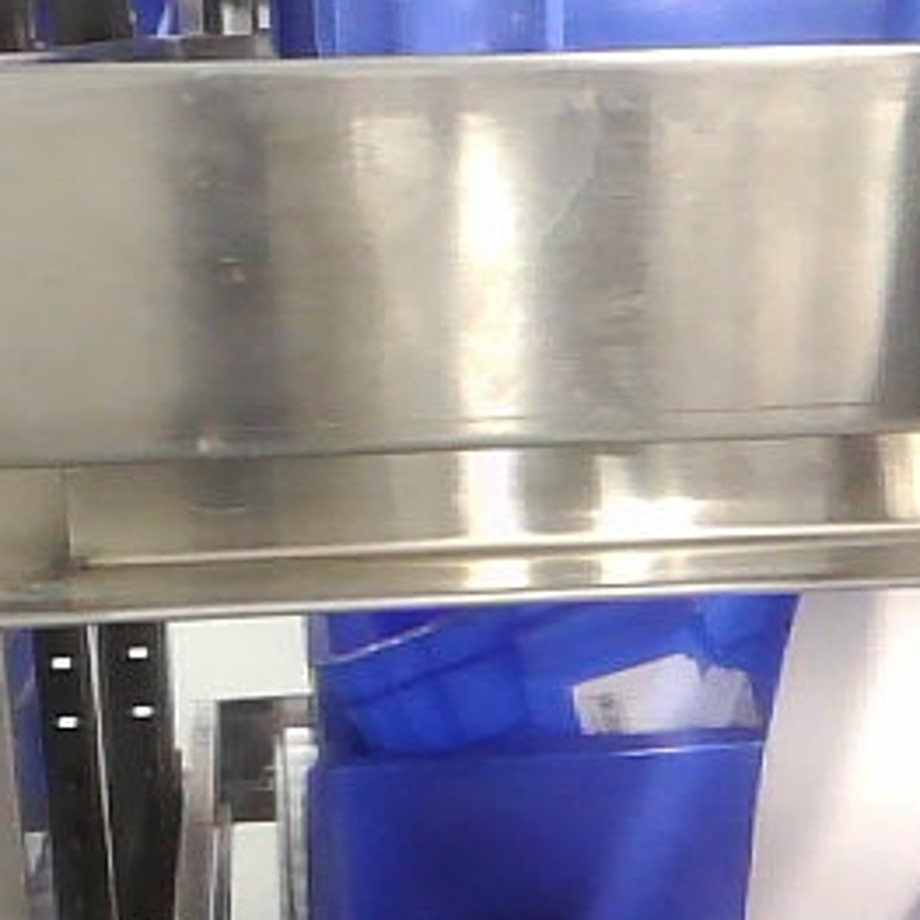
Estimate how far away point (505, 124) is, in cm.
30.0
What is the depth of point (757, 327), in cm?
30.9
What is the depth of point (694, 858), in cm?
93.9
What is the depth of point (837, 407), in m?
0.314
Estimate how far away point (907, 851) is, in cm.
89.1
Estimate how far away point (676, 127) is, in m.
0.300
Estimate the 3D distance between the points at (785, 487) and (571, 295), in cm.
7.2
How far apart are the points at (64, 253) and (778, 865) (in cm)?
72.2
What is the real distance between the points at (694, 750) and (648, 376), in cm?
65.6
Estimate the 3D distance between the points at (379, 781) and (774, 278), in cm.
65.0
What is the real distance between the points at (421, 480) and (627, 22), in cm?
9.7
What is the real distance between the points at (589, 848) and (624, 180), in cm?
68.1
